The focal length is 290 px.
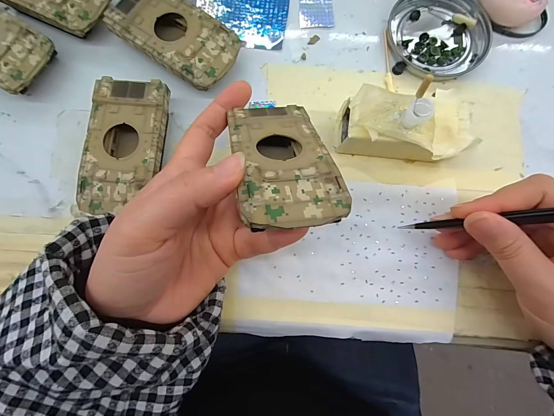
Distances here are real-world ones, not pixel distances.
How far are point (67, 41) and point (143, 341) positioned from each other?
9.48 inches

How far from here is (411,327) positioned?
203mm

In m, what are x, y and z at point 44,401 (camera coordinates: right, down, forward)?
(-0.131, 0.108, 0.163)

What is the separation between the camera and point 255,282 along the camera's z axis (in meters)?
0.202

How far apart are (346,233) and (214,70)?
0.152m

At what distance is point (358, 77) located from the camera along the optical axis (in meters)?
0.227

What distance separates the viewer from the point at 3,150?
212 mm

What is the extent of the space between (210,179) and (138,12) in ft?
0.562

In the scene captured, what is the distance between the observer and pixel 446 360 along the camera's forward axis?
96.1 cm

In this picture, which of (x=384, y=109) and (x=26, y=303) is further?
(x=384, y=109)

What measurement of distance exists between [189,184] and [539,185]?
0.590 ft

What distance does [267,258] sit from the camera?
0.676 ft

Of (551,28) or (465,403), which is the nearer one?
(551,28)

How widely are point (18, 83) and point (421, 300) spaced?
1.066 ft

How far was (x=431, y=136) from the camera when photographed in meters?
0.187

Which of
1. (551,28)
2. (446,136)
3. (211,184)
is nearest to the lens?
(211,184)

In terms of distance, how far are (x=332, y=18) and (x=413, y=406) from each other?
0.437m

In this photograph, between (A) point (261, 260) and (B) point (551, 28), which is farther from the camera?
(B) point (551, 28)

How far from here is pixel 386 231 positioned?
0.210 meters

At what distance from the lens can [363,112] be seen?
7.27 inches

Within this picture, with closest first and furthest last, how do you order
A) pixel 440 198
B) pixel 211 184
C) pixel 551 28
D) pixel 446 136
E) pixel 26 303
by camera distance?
pixel 211 184
pixel 26 303
pixel 446 136
pixel 440 198
pixel 551 28

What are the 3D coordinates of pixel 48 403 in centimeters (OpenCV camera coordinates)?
(-12.9, 11.0, 16.4)

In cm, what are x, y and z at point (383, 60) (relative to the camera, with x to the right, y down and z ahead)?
(8.5, -11.9, 22.9)
